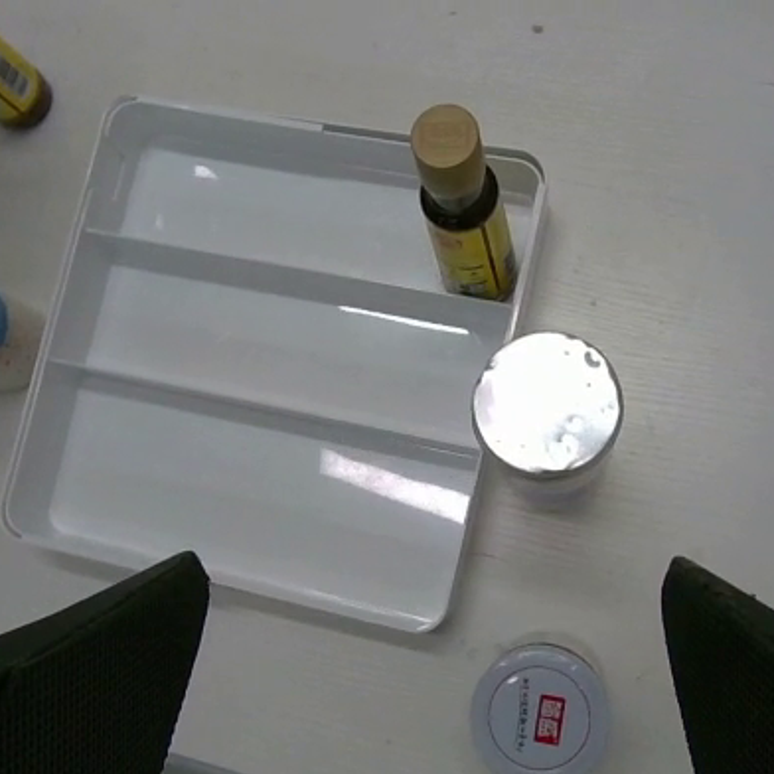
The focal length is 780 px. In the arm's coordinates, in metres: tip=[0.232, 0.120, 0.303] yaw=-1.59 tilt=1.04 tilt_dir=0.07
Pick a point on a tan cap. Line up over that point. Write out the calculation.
Tan cap: at (445, 133)
Where the gripper would land: (530, 588)
Error right in the image ≈ -0.022 m
Error up in the image ≈ 0.177 m
Image right, in the arm's axes = (cos(yaw), sin(yaw)) = (cos(-1.59), sin(-1.59)) = (-0.019, -1.000)
Image up, in the arm's axes = (-sin(yaw), cos(yaw)) = (1.000, -0.019)
Move = error right * image right + error up * image up = -0.022 * (-0.019, -1.000) + 0.177 * (1.000, -0.019) = (0.177, 0.019) m
Target = tip + move = (0.232, 0.120) + (0.177, 0.019) = (0.409, 0.139) m
Length of the move = sqrt(0.177^2 + 0.019^2) = 0.178 m
Lined up already (within 0.02 m)? 0.178 >= 0.02, so no
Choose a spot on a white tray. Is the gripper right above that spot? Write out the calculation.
White tray: at (259, 364)
Where the gripper would land: (530, 588)
Error right in the image ≈ -0.163 m
Error up in the image ≈ 0.133 m
Image right, in the arm's axes = (cos(yaw), sin(yaw)) = (cos(-1.59), sin(-1.59)) = (-0.019, -1.000)
Image up, in the arm's axes = (-sin(yaw), cos(yaw)) = (1.000, -0.019)
Move = error right * image right + error up * image up = -0.163 * (-0.019, -1.000) + 0.133 * (1.000, -0.019) = (0.136, 0.160) m
Target = tip + move = (0.232, 0.120) + (0.136, 0.160) = (0.368, 0.280) m
Length of the move = sqrt(0.136^2 + 0.160^2) = 0.210 m
Lined up (within 0.02 m)? 0.210 >= 0.02, so no
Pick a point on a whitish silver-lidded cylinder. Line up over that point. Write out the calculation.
Whitish silver-lidded cylinder: at (549, 393)
Where the gripper would land: (530, 588)
Error right in the image ≈ 0.018 m
Error up in the image ≈ 0.071 m
Image right, in the arm's axes = (cos(yaw), sin(yaw)) = (cos(-1.59), sin(-1.59)) = (-0.019, -1.000)
Image up, in the arm's axes = (-sin(yaw), cos(yaw)) = (1.000, -0.019)
Move = error right * image right + error up * image up = 0.018 * (-0.019, -1.000) + 0.071 * (1.000, -0.019) = (0.071, -0.019) m
Target = tip + move = (0.232, 0.120) + (0.071, -0.019) = (0.303, 0.101) m
Length of the move = sqrt(0.071^2 + (-0.019)^2) = 0.073 m
Lined up already (within 0.02 m)? 0.073 >= 0.02, so no
